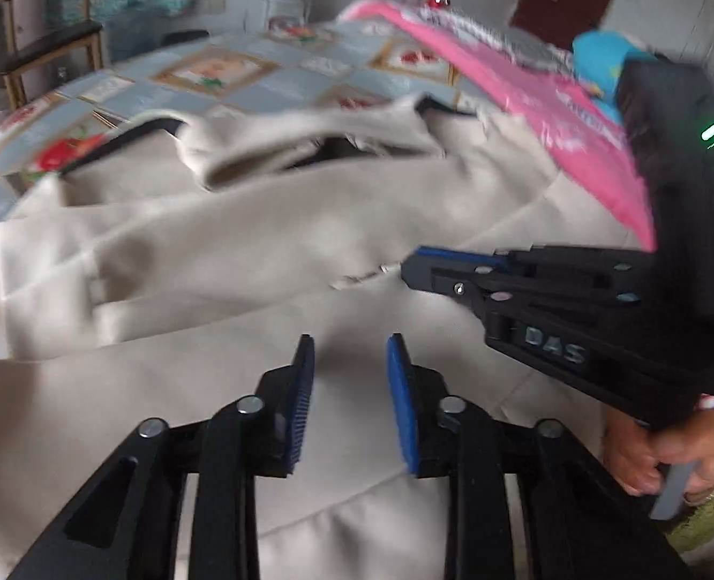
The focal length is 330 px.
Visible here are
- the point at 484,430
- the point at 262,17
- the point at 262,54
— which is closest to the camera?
the point at 484,430

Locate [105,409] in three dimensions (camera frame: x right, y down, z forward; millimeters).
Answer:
(-94, 48, 92)

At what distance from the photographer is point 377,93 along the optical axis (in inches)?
13.51

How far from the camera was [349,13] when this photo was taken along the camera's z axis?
1.899ft

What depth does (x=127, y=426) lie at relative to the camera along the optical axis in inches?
3.62

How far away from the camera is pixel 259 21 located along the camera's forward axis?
4.092ft

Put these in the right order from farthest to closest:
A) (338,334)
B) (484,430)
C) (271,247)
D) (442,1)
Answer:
1. (442,1)
2. (271,247)
3. (338,334)
4. (484,430)

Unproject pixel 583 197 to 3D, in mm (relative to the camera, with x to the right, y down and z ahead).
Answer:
(210, -81, 242)

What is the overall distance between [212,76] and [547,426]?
0.425 metres

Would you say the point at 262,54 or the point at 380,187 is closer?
the point at 380,187

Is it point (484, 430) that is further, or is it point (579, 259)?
point (579, 259)

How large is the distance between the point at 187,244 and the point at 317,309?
79 millimetres

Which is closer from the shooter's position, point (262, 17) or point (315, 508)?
point (315, 508)

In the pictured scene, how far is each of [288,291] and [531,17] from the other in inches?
128.48

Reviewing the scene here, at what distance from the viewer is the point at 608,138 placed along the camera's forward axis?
52.1cm

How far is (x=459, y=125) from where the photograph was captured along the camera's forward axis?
0.312 metres

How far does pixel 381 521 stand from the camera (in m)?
0.114

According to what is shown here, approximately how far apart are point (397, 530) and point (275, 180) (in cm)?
19.7

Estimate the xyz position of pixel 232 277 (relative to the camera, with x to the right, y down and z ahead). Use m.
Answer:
(-0.065, -0.006, 0.162)

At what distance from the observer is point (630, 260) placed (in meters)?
0.108

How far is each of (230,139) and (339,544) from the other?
0.775 ft

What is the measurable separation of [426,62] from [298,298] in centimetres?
43.3

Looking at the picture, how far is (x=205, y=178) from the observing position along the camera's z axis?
0.565ft
